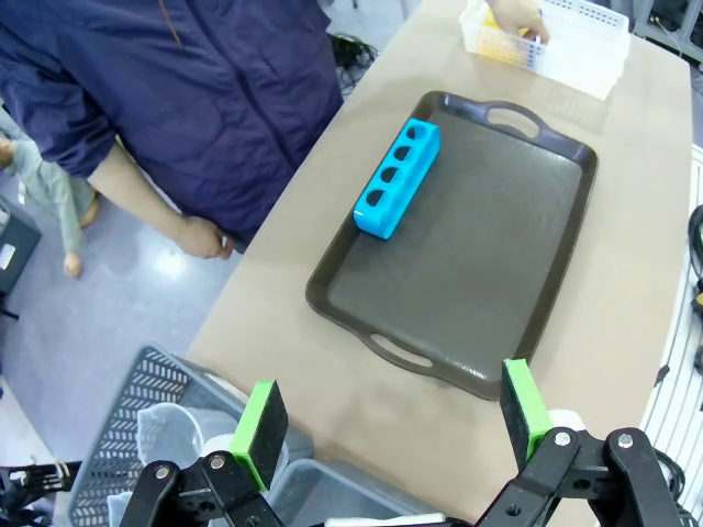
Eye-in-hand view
(1) Give me the depth of the small blue rack at (399, 178).
A: 0.742 m B: 0.497 m
Solution: B: 0.497 m
(2) How big is the depth gap between point (159, 339) and point (435, 488)?
A: 1.179 m B: 0.625 m
Solution: A: 1.179 m
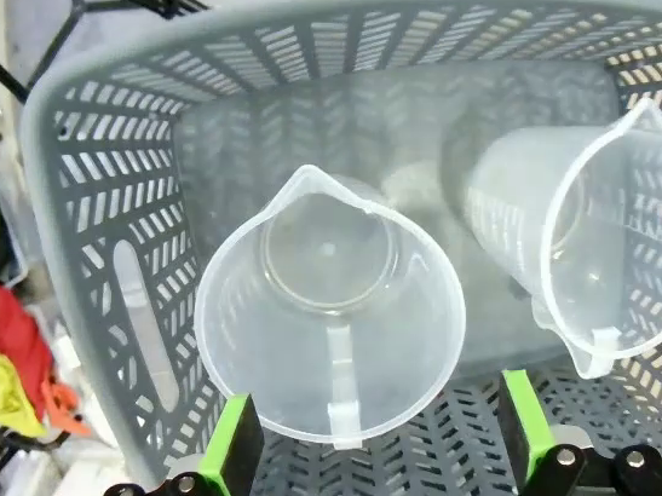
(3) Give me the depth of point (518, 86).
A: 0.345 m B: 0.159 m C: 0.234 m
Solution: C: 0.234 m
(4) How big is the depth gap between point (1, 212) and point (289, 96)?
A: 0.762 m B: 1.872 m C: 1.195 m
Solution: A: 0.762 m
